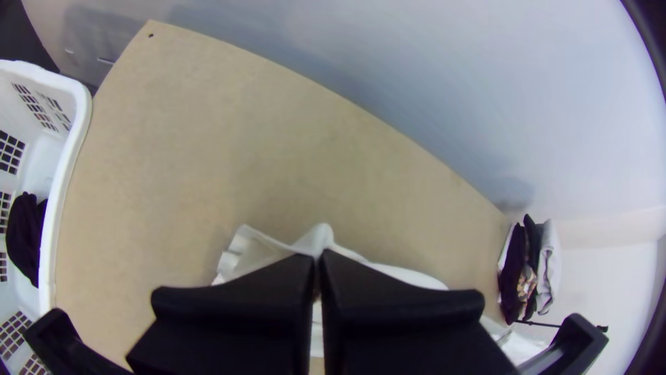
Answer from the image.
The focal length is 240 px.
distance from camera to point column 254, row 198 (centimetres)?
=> 25.2 centimeters.
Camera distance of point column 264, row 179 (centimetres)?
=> 25.9 centimeters.
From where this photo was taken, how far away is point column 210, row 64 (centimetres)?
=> 24.0 centimeters.
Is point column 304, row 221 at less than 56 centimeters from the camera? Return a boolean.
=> True
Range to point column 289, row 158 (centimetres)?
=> 27.4 centimeters.
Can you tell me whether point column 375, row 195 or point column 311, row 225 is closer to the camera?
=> Point column 311, row 225.
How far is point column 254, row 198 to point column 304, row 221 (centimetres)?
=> 6.3 centimeters.
